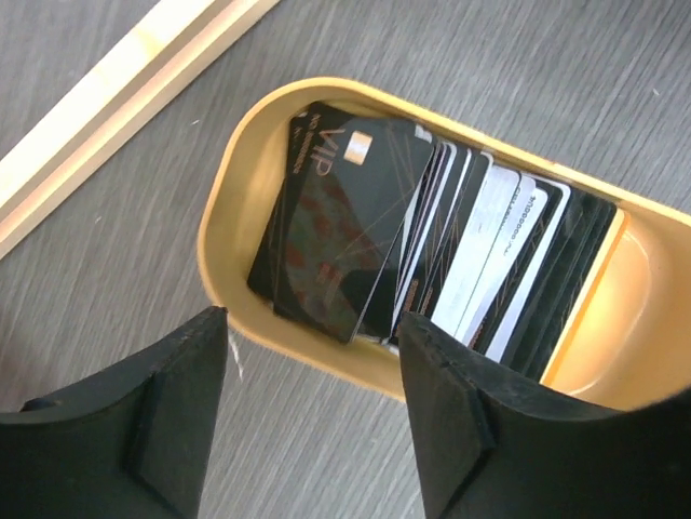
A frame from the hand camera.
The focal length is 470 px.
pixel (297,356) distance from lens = 7.1 in
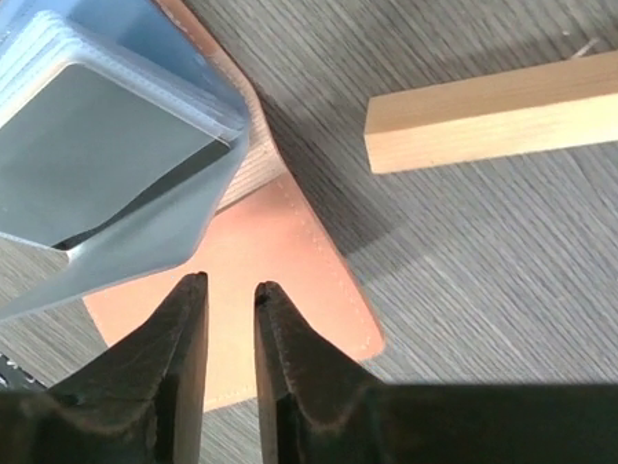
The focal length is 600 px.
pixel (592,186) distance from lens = 7.0 in
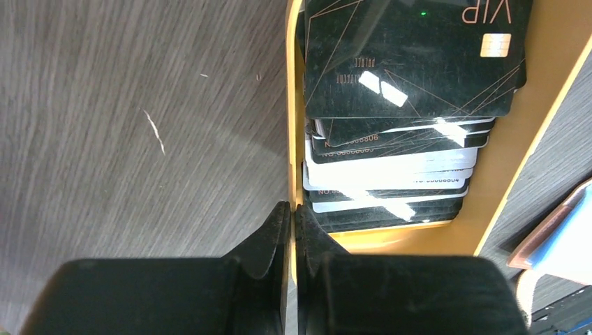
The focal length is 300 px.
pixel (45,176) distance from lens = 6.5 in
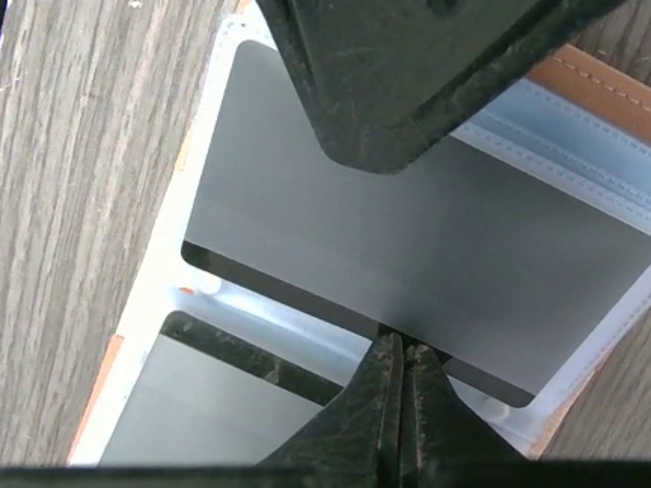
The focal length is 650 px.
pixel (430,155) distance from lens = 4.8 in
